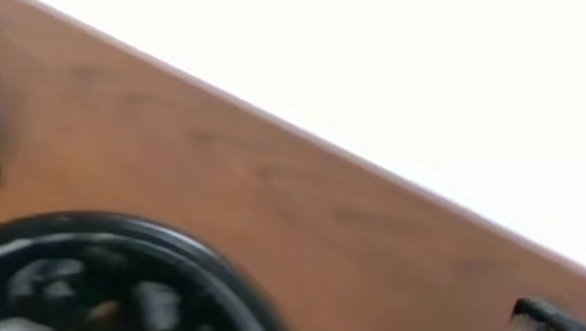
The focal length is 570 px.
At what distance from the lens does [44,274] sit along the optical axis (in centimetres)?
48.5

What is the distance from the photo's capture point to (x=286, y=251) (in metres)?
0.58

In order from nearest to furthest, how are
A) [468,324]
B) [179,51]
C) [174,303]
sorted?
[174,303] < [468,324] < [179,51]

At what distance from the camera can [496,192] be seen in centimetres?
68.2

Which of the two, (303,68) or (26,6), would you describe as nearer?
(303,68)

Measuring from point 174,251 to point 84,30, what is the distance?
1.423ft

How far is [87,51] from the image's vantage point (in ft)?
2.49

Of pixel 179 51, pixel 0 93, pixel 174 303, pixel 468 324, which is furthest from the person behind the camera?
pixel 179 51

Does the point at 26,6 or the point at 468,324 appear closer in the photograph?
the point at 468,324

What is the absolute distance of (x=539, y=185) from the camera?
2.158 ft

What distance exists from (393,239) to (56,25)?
0.56 m

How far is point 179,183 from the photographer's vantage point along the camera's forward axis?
24.13 inches

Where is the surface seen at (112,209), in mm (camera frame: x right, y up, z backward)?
(-186, -46, -563)

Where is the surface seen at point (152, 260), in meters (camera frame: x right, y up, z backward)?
(-0.132, -0.088, -0.518)

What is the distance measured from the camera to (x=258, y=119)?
73.1 cm

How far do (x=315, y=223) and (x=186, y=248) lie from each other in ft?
0.50

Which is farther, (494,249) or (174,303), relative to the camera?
(494,249)

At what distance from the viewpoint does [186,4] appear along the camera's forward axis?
709 mm

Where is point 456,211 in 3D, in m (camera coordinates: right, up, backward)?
(0.187, -0.053, -0.688)

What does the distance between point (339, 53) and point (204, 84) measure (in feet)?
0.66

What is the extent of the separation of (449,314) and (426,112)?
22.0cm

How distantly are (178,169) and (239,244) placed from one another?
12.0 cm

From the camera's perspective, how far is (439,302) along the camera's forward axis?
0.58 m
